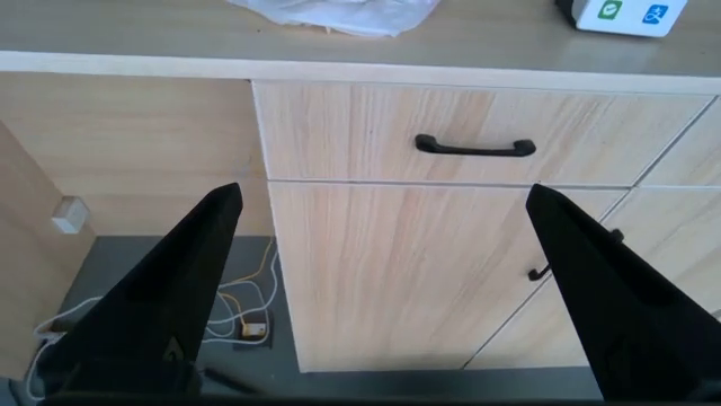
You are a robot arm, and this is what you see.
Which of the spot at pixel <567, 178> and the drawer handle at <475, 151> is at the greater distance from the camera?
spot at pixel <567, 178>
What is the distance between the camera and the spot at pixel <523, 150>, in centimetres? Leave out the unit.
39.6
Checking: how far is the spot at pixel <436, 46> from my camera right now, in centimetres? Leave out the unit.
35.1
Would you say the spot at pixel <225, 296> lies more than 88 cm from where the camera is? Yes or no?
Yes.
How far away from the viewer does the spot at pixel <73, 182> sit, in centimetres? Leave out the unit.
103.9
